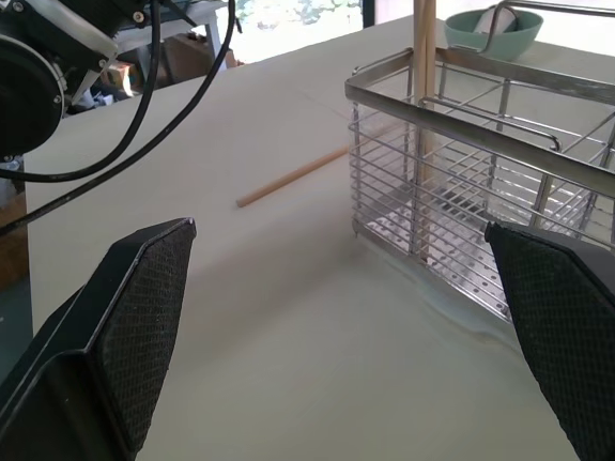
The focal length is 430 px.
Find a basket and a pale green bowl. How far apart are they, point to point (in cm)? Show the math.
Basket: pixel (511, 158), depth ≈ 19.7 cm
Pale green bowl: pixel (509, 44), depth ≈ 58.8 cm
Gap in the image plane ≈ 29.6 cm
Depth gap = 58.8 − 19.7 = 39.1 cm
Total distance = √(gap in the image plane² + depth gap²) = √(29.6² + 39.1²) = 49.0 cm
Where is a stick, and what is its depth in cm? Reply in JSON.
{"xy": [331, 156], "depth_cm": 47.3}
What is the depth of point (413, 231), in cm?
30.6
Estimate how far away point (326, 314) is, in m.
0.305
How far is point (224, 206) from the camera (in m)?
0.425
